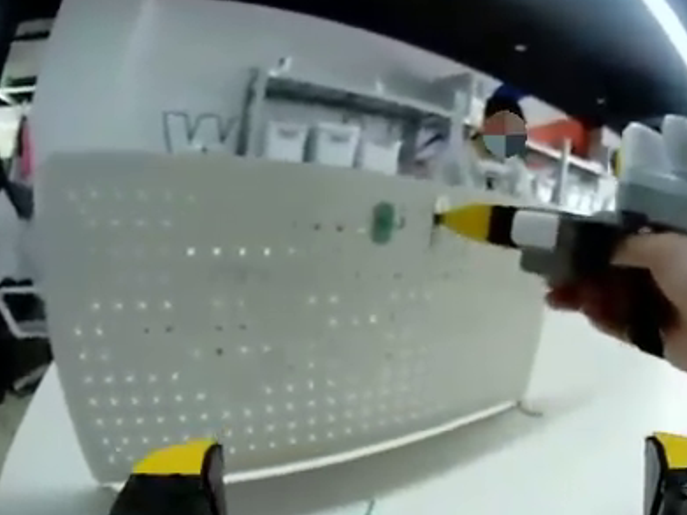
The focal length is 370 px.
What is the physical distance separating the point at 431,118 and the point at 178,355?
297.0 centimetres

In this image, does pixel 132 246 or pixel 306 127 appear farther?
pixel 306 127

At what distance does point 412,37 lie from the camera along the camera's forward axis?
294.1 cm

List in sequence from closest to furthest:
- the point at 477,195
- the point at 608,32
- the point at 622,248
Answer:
the point at 622,248 → the point at 477,195 → the point at 608,32

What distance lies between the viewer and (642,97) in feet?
9.705

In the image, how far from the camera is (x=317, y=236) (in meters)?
0.389

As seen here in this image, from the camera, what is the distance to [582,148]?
3.961 meters

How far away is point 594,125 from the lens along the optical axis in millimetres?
3959

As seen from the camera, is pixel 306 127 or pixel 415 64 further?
pixel 415 64

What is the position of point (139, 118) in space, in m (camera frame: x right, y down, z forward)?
(-1.557, -0.994, 2.332)

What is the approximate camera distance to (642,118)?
3.395 metres

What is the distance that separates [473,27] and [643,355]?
2.975 metres

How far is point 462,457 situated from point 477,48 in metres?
3.514

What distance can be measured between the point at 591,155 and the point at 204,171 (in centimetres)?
508.0

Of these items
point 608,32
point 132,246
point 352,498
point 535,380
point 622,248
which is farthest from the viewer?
point 608,32

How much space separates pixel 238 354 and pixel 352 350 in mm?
135

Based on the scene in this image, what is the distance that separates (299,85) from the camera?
2.304m

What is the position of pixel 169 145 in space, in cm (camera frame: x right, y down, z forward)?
(-132.5, -81.2, 247.8)

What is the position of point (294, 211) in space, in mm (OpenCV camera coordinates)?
(-50, -45, 374)

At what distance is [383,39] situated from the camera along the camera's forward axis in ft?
9.625

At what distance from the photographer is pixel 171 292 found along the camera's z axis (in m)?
0.338

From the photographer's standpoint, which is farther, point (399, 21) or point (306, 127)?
point (399, 21)

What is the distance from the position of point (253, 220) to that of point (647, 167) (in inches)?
12.95
